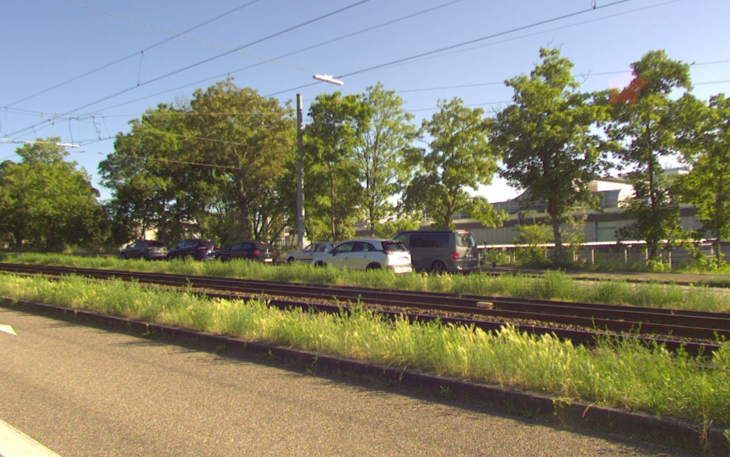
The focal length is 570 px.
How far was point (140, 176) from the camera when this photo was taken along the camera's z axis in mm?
45555

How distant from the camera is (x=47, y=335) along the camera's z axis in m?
8.74

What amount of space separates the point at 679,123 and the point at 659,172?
4.40 meters

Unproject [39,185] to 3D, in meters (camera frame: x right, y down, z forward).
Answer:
(-38.99, -5.06, 67.37)

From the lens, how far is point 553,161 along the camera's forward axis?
80.7 feet

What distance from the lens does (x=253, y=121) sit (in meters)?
38.1

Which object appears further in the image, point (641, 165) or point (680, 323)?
point (641, 165)

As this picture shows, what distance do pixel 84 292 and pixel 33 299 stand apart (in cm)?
197

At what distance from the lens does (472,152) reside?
3304 centimetres

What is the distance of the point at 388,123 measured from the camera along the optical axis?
37.7 metres

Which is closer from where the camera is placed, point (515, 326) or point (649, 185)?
point (515, 326)

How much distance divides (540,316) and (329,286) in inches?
317

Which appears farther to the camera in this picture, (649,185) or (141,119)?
(141,119)

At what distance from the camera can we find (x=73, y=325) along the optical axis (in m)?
9.85

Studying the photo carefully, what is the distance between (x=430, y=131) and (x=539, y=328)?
91.7 ft

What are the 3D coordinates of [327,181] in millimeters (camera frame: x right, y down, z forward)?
(-2465, -2978, 37029)

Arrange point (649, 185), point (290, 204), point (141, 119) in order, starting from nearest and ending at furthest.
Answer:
point (649, 185) → point (290, 204) → point (141, 119)

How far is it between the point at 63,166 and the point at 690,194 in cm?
6453

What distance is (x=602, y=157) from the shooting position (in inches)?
1023

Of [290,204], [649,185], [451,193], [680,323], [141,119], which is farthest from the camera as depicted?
[141,119]

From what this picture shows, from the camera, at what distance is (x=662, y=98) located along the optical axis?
26.6m

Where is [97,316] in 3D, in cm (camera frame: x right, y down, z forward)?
(-462, 147, 973)

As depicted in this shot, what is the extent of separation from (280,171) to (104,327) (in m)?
37.7
